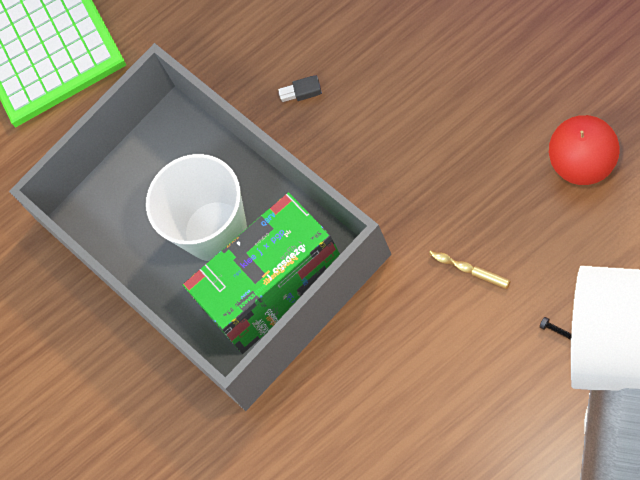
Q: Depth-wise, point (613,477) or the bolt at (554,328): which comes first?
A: point (613,477)
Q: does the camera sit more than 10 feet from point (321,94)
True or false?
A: false
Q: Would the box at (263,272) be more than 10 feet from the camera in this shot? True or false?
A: false
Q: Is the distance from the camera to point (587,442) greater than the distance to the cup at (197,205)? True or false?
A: false
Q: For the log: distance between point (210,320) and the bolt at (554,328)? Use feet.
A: 1.1 feet
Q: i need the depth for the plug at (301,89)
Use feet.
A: 5.2 feet
